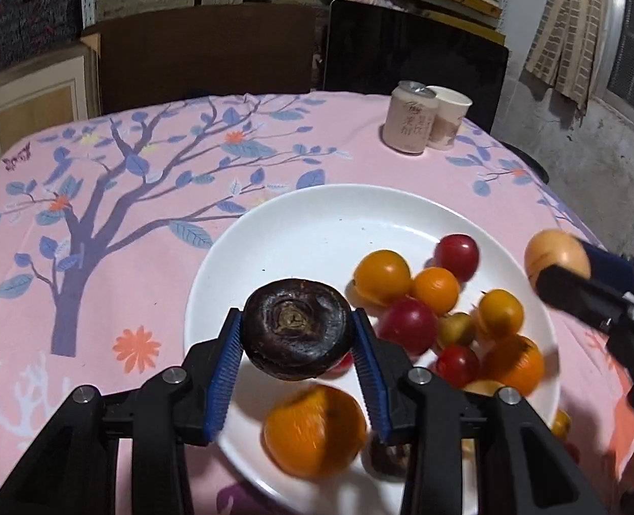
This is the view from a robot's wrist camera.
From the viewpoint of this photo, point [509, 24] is 106.8 centimetres away.
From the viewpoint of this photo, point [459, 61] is 112.2 centimetres away.
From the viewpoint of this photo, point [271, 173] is 31.8 centimetres away.
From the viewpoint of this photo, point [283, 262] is 22.7 centimetres away.
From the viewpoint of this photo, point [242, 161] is 32.9 centimetres away.
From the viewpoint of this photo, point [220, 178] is 30.4 centimetres away.
